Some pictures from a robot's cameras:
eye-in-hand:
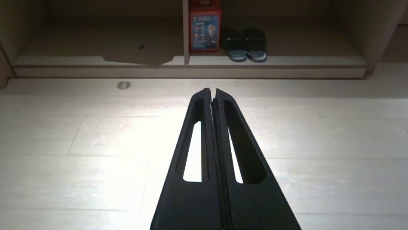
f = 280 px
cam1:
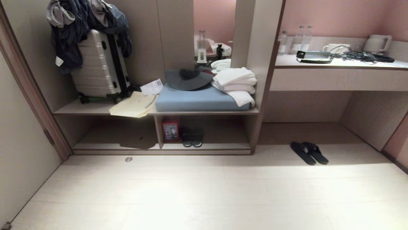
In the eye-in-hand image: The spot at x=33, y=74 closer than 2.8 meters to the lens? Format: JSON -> {"answer": true}
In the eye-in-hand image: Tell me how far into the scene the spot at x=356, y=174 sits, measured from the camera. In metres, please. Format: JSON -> {"answer_m": 0.92}
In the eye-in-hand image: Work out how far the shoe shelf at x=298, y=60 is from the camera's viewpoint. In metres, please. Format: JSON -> {"answer_m": 1.26}
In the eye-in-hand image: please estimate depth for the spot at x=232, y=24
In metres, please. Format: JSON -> {"answer_m": 1.49}
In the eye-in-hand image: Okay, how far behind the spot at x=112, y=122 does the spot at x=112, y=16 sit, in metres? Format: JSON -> {"answer_m": 0.48}
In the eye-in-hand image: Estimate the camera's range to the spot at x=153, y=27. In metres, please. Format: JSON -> {"answer_m": 1.45}
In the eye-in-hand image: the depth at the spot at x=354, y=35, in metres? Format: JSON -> {"answer_m": 1.34}
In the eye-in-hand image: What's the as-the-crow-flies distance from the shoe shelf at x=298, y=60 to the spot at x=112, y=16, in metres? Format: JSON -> {"answer_m": 1.02}
